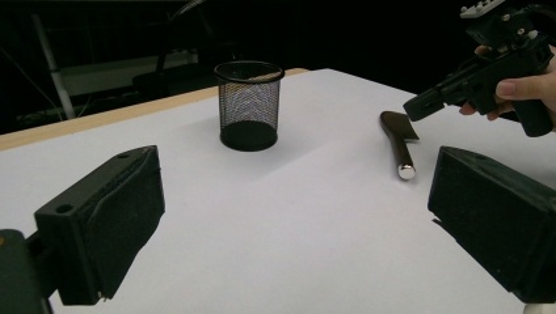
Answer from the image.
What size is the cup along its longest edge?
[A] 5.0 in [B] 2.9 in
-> [A] 5.0 in
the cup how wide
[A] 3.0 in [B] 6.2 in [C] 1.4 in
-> [A] 3.0 in
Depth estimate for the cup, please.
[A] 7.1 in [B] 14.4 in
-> [B] 14.4 in
